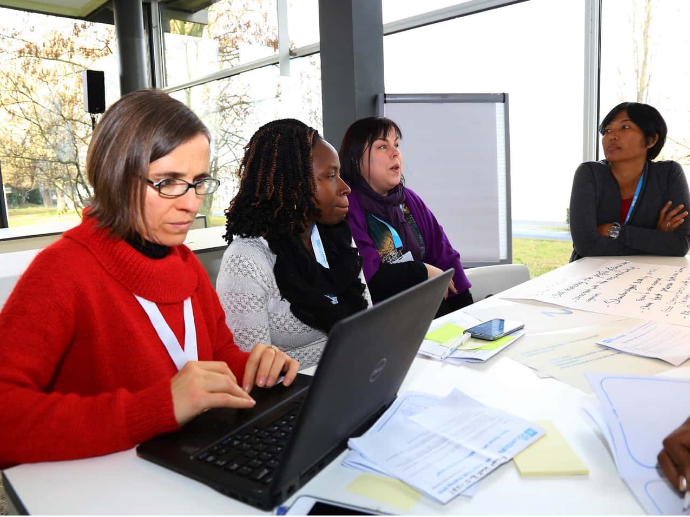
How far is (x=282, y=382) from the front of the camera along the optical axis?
3.52 ft

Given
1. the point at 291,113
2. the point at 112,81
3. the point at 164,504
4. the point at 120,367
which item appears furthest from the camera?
the point at 112,81

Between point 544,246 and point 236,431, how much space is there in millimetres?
4052

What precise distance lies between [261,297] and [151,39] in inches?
282

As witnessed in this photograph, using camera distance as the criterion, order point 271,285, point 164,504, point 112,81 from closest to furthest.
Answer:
1. point 164,504
2. point 271,285
3. point 112,81

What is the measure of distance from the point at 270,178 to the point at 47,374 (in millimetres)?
914

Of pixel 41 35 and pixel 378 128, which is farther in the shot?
pixel 41 35

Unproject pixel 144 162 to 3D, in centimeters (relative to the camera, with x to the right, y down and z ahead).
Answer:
(-40, -19, 103)

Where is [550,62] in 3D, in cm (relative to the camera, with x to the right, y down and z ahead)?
(146, -140, 370)

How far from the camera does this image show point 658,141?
2810 millimetres

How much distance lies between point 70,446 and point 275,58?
5.19 m

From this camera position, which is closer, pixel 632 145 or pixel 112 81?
pixel 632 145

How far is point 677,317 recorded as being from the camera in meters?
1.57

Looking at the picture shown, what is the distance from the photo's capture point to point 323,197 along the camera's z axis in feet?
5.52

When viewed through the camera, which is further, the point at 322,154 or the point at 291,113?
the point at 291,113

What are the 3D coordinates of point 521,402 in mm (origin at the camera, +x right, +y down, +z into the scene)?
(353, 288, 1041)

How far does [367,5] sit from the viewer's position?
3.68 m

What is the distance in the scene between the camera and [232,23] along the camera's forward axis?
613 centimetres

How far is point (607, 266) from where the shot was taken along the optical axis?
7.76 ft

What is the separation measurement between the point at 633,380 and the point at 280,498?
69 cm

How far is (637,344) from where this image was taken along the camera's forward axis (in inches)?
53.0

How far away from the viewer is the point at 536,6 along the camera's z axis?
3684mm

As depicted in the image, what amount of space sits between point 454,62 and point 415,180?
1.11m
